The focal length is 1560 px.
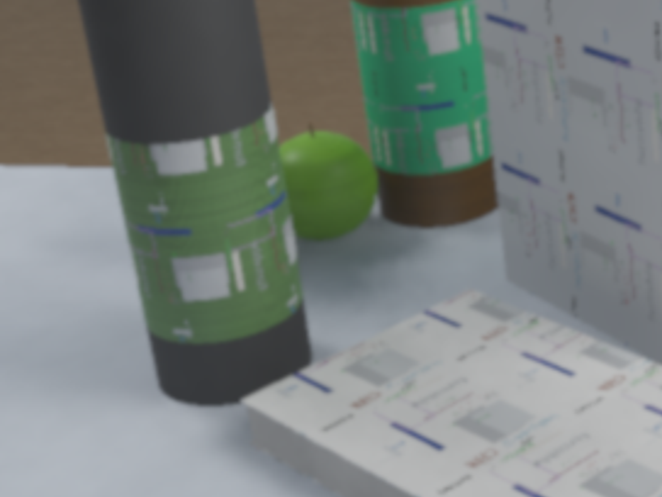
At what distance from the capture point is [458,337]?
34.02 inches

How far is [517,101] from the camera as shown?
90.3cm

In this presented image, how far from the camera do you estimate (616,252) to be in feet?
2.82

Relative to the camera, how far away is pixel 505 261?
975mm

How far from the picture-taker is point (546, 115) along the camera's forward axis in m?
0.88

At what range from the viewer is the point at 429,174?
105.5 cm

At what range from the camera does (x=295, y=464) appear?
0.82m

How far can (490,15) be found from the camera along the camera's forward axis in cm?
90.0
